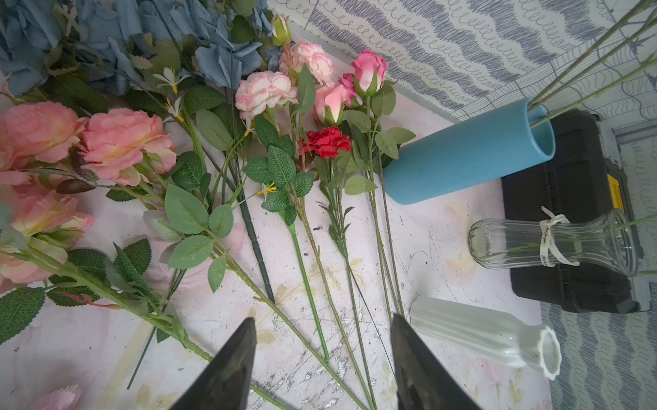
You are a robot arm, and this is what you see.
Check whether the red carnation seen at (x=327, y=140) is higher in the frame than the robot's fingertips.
Yes
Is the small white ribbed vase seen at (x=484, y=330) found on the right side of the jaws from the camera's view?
Yes
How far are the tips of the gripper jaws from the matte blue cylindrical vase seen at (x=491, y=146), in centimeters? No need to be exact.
28 centimeters
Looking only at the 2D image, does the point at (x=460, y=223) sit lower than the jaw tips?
No
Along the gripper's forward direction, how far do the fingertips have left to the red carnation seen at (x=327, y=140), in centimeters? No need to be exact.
24 centimeters
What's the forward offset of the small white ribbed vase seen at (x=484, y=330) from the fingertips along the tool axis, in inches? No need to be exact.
5 inches
